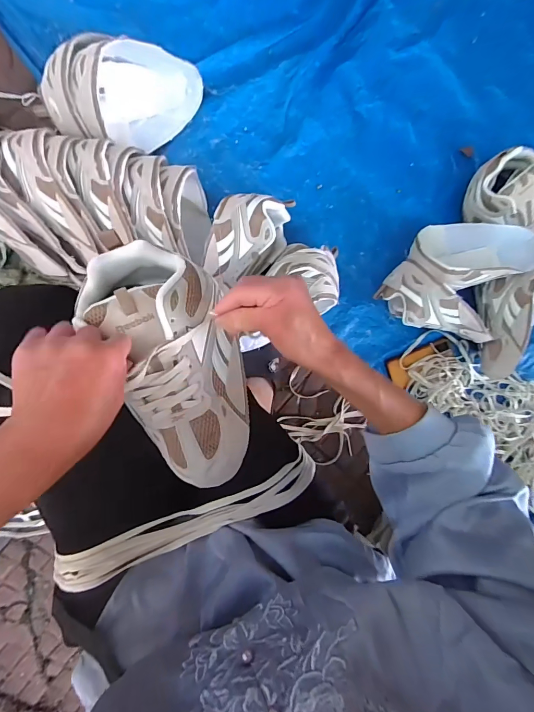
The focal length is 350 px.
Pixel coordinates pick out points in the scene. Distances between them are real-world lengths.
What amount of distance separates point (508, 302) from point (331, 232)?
0.383 m

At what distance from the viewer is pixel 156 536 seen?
37.4 cm

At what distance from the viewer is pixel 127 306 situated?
1.039 ft

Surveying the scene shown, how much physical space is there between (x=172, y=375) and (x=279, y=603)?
8.49 inches

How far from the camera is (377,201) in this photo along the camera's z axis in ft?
2.587

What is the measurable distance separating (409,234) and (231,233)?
1.418ft

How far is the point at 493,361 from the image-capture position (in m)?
0.751

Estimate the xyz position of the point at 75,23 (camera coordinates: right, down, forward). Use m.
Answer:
(-0.355, -0.619, 0.657)

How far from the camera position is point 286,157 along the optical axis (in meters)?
0.753

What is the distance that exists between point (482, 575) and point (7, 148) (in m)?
0.776

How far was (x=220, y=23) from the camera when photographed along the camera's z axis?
0.724 m

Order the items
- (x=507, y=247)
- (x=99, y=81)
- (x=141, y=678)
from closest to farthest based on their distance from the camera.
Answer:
(x=141, y=678)
(x=99, y=81)
(x=507, y=247)

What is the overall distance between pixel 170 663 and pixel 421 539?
0.229m

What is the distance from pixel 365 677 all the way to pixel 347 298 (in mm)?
673

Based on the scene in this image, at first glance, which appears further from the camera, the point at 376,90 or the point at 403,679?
the point at 376,90

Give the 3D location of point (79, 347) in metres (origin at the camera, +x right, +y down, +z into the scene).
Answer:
(-0.131, -0.006, 0.245)

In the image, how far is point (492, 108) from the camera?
31.80 inches

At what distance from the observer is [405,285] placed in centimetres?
67.9

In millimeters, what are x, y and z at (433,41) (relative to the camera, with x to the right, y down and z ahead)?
(373, -705, 791)

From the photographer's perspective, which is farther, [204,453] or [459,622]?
[204,453]

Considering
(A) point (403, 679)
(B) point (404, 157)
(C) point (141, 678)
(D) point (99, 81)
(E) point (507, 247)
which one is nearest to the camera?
(A) point (403, 679)

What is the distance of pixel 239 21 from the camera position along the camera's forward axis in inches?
28.87
